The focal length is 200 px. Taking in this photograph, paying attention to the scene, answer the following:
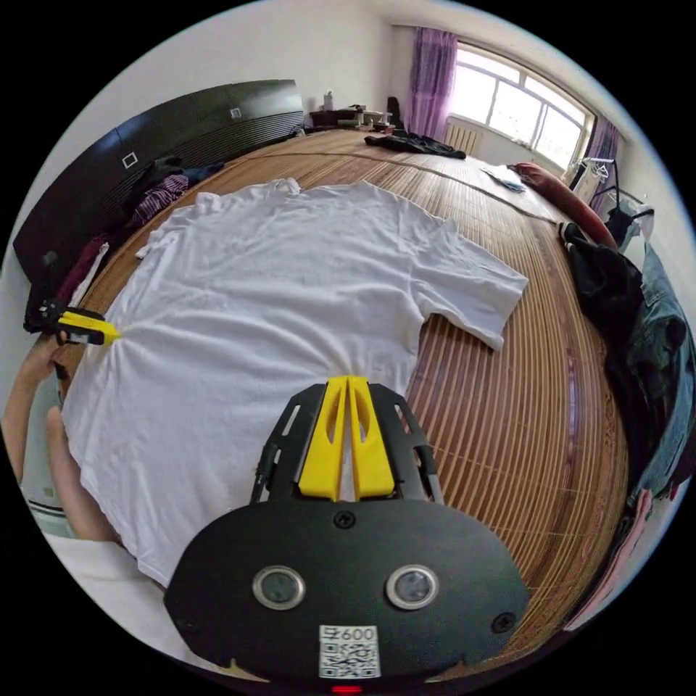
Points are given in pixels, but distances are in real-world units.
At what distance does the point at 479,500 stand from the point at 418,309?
267 millimetres

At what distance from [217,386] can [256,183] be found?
0.711 metres

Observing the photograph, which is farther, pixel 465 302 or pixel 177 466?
pixel 465 302

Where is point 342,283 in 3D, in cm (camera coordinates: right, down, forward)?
(-0.2, -11.1, 29.7)

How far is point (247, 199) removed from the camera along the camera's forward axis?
44.5 cm

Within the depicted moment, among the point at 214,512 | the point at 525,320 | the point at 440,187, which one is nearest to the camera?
the point at 214,512

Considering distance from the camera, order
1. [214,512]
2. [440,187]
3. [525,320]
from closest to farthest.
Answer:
[214,512]
[525,320]
[440,187]

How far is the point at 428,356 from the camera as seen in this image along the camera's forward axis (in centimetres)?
25.6

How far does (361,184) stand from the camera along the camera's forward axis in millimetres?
444

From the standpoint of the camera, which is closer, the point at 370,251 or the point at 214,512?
the point at 214,512

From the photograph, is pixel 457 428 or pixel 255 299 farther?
pixel 255 299

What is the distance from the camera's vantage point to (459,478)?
192 mm

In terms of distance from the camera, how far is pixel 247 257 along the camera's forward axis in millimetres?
331

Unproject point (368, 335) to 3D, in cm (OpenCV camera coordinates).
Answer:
(3.2, -2.8, 26.3)

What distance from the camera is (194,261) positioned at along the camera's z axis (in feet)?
1.107

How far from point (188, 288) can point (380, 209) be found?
434 millimetres

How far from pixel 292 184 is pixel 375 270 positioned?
419 mm

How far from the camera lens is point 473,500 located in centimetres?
17.8

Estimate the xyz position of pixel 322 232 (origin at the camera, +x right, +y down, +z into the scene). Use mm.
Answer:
(-41, -241, 352)

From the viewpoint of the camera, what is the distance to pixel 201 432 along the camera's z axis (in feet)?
0.686

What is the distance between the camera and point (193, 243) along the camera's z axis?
365mm

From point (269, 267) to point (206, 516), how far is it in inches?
14.82

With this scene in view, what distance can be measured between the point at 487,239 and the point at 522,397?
1.227 feet
